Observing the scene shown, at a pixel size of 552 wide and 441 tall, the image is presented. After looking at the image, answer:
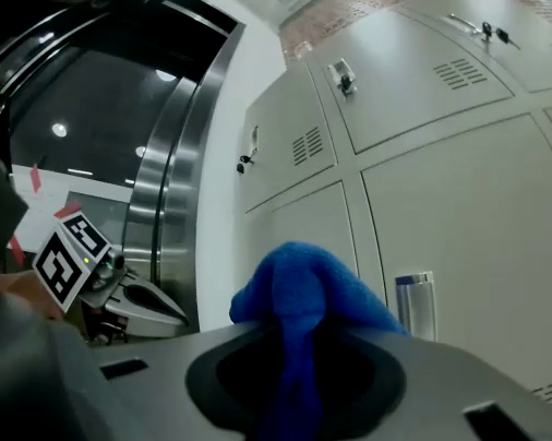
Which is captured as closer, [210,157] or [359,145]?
[359,145]

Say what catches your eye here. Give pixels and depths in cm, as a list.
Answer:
- cloth (300, 291): 8.4 cm

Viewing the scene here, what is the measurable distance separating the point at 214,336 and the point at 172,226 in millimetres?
341

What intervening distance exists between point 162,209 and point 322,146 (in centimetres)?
35.4

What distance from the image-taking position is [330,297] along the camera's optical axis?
84 mm

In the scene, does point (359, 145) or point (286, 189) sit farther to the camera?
point (286, 189)

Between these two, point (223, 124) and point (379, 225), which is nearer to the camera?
point (379, 225)

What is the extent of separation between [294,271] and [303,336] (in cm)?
3.9

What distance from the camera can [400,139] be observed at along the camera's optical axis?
170 millimetres

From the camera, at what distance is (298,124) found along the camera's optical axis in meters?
0.330

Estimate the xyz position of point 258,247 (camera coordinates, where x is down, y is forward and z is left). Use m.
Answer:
(0.057, 0.350, 0.039)

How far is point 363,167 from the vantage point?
20.5 cm

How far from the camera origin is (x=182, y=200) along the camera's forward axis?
37.1cm

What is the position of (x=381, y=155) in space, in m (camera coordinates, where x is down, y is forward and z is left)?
(-0.091, 0.189, -0.138)

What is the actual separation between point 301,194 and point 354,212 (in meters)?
0.103

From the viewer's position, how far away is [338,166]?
23.7cm

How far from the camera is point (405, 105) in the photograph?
16.8 centimetres

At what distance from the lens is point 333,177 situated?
0.241 m
